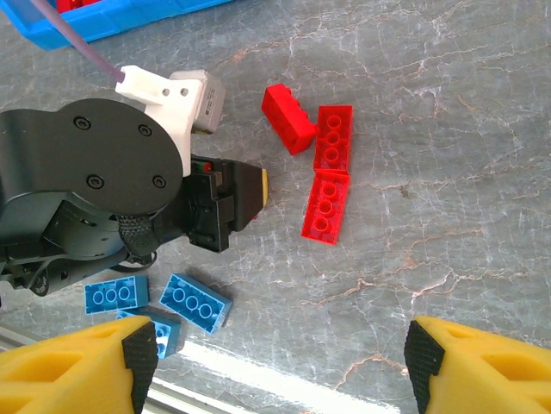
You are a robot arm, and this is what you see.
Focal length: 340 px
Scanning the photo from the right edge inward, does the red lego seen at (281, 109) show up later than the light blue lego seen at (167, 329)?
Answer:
no
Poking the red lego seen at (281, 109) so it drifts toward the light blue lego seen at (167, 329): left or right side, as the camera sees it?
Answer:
right
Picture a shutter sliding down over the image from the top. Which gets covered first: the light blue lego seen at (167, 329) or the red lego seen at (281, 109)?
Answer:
the red lego
